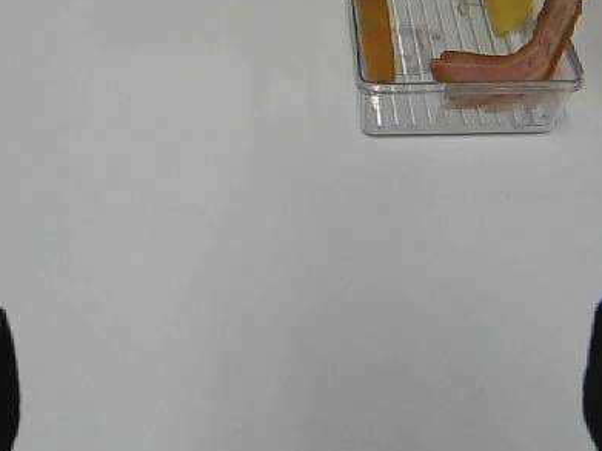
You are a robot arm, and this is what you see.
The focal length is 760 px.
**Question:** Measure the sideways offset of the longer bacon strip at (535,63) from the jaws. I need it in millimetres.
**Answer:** Right: 157 millimetres.

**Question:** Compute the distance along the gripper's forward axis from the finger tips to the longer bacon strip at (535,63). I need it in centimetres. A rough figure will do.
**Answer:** About 38 centimetres.

